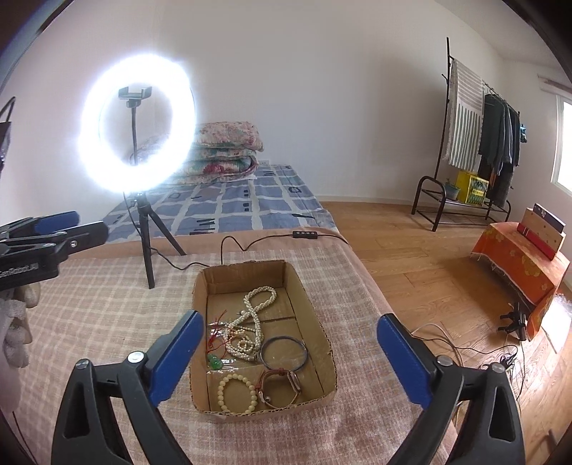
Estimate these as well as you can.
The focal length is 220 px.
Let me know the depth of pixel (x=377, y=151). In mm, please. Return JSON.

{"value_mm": 1611}

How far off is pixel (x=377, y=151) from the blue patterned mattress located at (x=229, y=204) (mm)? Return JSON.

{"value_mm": 1395}

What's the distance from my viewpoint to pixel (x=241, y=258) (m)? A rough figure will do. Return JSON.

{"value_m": 0.51}

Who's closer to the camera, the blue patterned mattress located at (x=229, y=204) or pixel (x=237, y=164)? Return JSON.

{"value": "blue patterned mattress located at (x=229, y=204)"}

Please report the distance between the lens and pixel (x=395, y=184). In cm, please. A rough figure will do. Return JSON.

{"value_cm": 179}

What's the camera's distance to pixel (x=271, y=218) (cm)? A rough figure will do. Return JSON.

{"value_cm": 74}

